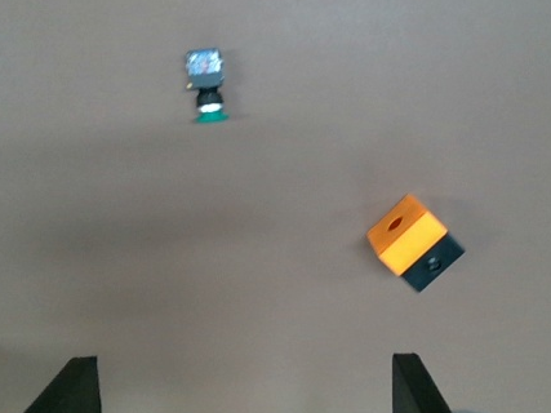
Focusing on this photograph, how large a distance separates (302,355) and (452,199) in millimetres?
275

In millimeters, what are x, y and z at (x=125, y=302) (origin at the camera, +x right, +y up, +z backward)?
(-187, -120, -633)

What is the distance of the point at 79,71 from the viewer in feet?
1.805

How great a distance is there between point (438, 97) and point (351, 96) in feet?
0.325

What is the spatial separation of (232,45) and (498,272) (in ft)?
1.399

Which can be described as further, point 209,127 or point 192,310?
point 192,310

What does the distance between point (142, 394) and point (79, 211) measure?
261 millimetres

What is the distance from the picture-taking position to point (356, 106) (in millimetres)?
564

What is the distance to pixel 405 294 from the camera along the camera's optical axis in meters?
0.634

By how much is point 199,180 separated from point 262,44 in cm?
17.2

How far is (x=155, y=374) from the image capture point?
2.177 ft

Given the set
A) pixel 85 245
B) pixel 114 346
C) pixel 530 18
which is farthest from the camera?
pixel 114 346

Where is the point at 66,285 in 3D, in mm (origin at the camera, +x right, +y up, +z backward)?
(-259, -98, -625)

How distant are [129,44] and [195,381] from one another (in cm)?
43.0

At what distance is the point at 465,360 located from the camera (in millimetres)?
663

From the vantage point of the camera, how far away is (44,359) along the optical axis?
2.146 feet

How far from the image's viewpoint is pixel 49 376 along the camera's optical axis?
26.02 inches

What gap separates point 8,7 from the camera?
0.529 m

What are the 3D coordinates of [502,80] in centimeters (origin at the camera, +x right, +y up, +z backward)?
(25.8, 14.3, -55.6)

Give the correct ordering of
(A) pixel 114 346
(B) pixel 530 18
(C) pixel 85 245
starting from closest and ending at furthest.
(B) pixel 530 18 < (C) pixel 85 245 < (A) pixel 114 346

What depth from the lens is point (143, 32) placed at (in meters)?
0.538

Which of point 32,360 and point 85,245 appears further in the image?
point 32,360
